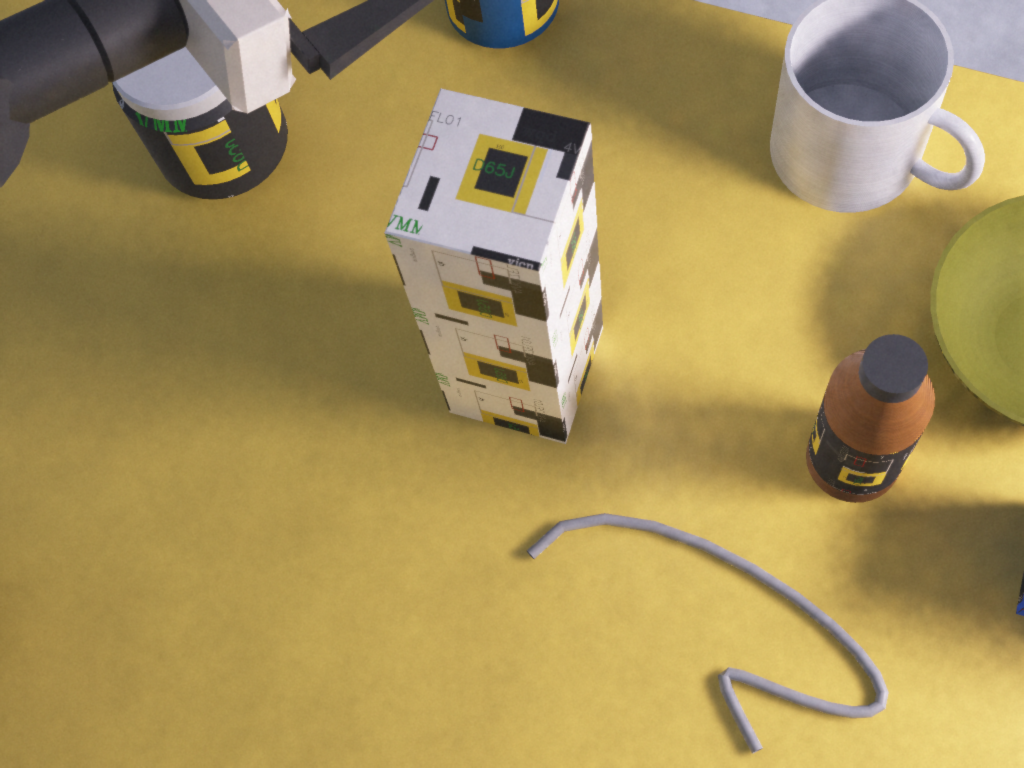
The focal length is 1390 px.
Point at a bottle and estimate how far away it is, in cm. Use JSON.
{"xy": [870, 419], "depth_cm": 67.3}
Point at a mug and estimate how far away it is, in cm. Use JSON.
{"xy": [868, 84], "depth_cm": 86.0}
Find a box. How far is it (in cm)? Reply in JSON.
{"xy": [503, 260], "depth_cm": 59.4}
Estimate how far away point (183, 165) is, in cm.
83.5
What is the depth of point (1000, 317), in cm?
80.0
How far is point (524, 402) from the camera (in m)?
0.753
